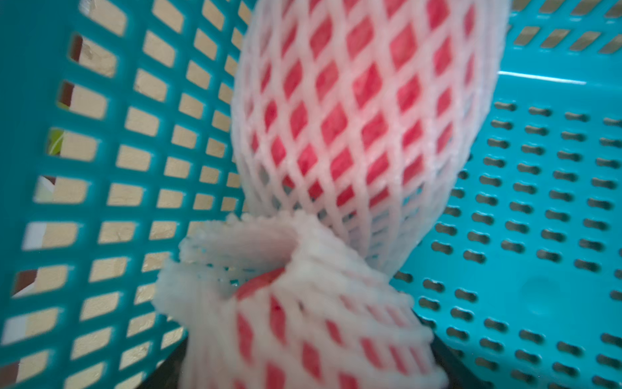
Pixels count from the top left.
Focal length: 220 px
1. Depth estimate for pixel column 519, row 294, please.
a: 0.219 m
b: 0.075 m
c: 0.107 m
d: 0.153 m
c
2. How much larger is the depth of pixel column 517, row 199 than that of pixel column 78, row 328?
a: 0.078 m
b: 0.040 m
b
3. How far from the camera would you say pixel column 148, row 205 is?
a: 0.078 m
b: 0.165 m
a
